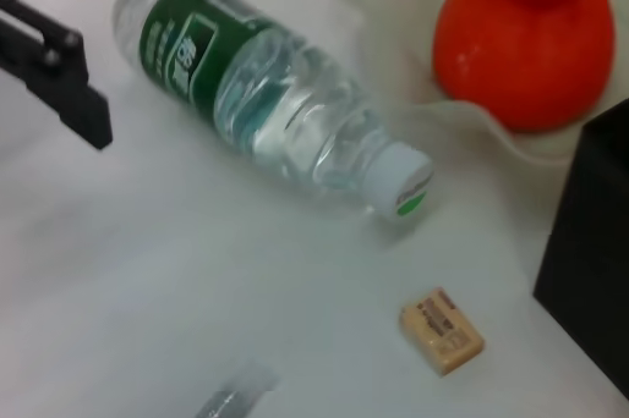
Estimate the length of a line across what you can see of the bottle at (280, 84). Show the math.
Physical size ≈ 5.7 cm
Edges: (235, 147), (309, 45)
Size in the image = sqrt((309 - 235)^2 + (147 - 45)^2) = 126 px
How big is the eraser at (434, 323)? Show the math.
Physical size ≈ 3.3 cm
Edges: (416, 301), (465, 362)
Size in the image = sqrt((465 - 416)^2 + (362 - 301)^2) = 78 px
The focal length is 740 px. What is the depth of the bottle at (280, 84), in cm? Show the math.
Distance = focal length * physical size / size in the image = 740 * 5.7 / 126 = 33.5 cm
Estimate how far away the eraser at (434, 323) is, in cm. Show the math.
Distance = focal length * physical size / size in the image = 740 * 3.3 / 78 = 31.3 cm
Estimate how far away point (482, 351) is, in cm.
31.5
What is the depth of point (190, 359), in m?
0.323
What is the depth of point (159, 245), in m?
0.354
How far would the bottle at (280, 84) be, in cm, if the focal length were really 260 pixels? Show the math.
Distance = focal length * physical size / size in the image = 260 * 5.7 / 126 = 11.8 cm
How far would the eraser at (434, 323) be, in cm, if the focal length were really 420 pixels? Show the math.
Distance = focal length * physical size / size in the image = 420 * 3.3 / 78 = 17.8 cm
